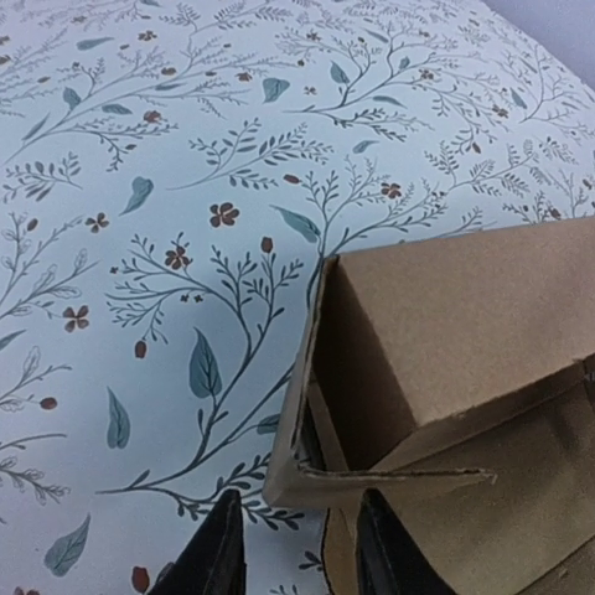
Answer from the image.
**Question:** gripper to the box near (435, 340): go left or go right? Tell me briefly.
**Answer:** Right for the box near (435, 340).

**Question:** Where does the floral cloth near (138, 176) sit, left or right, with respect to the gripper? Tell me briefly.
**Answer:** Left, no doubt.

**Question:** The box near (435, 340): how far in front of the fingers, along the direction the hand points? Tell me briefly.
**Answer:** About 18 millimetres along the axis.

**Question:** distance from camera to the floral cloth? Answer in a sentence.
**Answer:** That's 223 millimetres.

